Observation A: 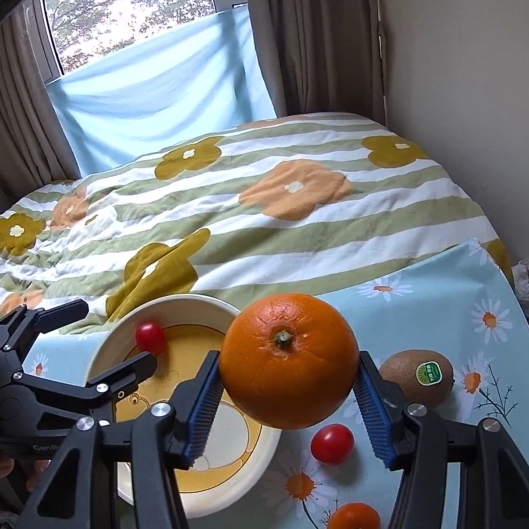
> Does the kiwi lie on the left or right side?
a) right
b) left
a) right
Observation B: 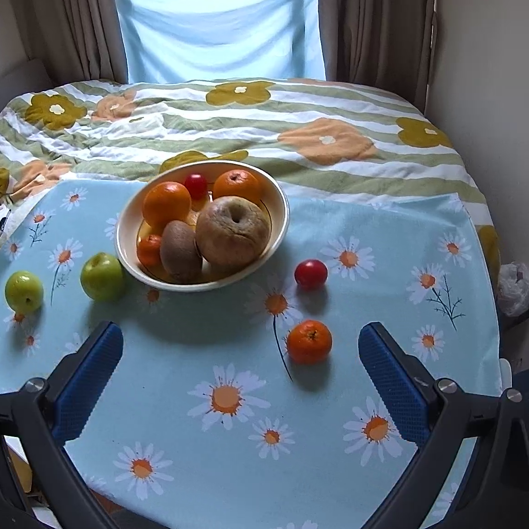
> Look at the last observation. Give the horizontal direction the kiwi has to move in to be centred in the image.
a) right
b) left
a) right
